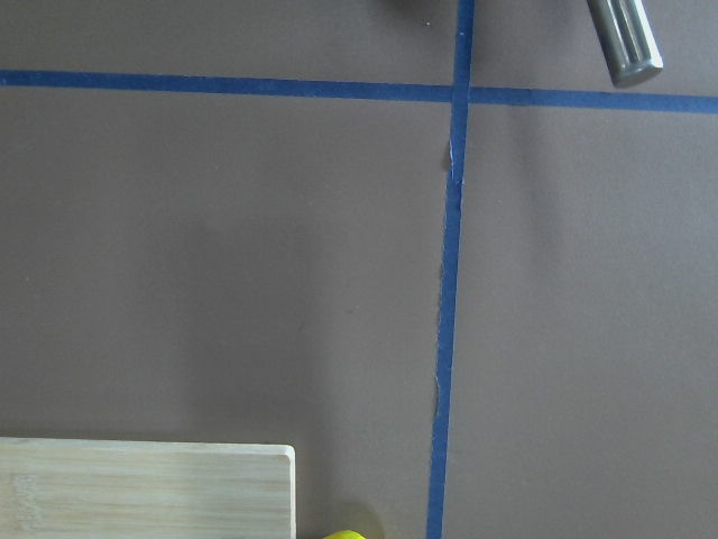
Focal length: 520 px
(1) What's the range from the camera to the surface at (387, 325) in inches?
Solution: 13.2
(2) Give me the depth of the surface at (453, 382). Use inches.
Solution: 13.3
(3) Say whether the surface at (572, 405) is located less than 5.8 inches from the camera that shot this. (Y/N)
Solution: N
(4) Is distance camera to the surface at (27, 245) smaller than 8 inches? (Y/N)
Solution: N
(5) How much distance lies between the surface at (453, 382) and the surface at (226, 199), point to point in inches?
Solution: 7.4
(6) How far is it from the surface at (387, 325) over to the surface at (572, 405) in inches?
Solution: 5.2
